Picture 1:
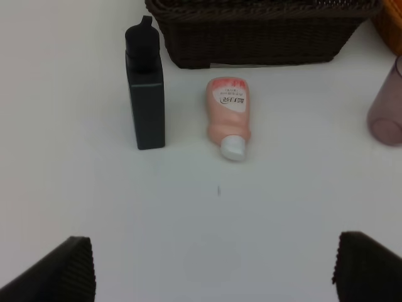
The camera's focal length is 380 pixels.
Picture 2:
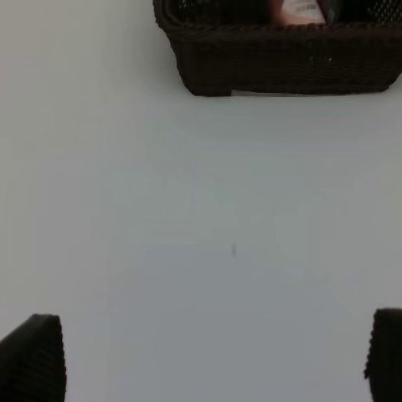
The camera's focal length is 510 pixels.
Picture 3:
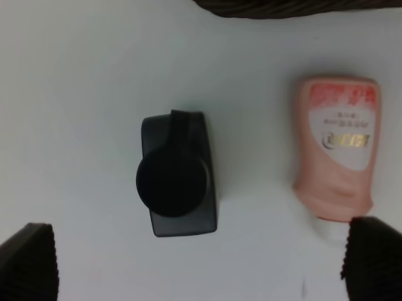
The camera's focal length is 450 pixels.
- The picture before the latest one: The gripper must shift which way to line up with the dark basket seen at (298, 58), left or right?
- The dark basket seen at (298, 58) is positioned to the gripper's right.
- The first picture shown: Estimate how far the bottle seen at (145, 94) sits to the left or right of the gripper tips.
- For the fingers to line up with the bottle seen at (145, 94), the hand should shift 5.9 cm to the left.
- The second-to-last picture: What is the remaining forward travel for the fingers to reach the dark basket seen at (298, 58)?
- Ignoring sideways offset, the dark basket seen at (298, 58) is ahead of the fingertips along the tool axis by 43.8 cm.
